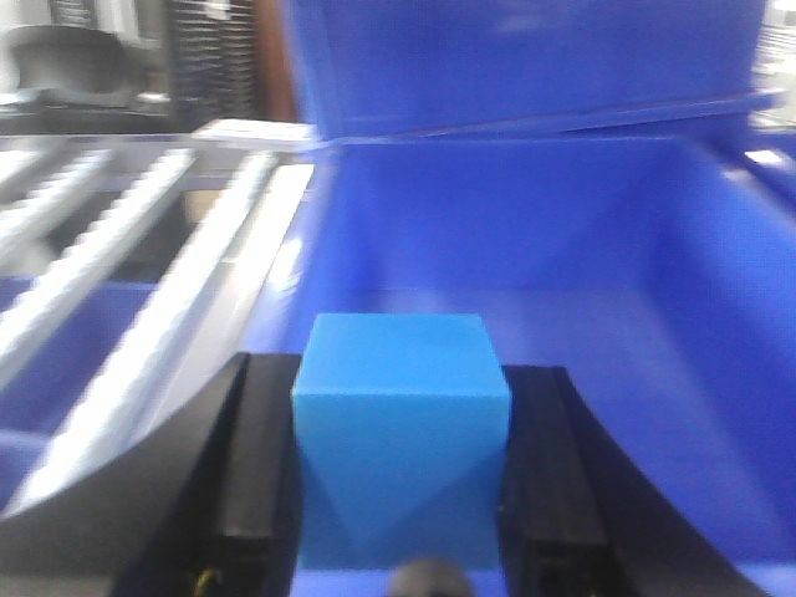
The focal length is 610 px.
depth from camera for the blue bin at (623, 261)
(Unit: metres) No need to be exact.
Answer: 0.63m.
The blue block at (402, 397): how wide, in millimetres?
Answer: 34mm.
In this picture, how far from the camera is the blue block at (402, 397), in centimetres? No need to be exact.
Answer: 10cm.
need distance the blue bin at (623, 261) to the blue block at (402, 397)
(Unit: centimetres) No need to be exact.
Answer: 59cm.
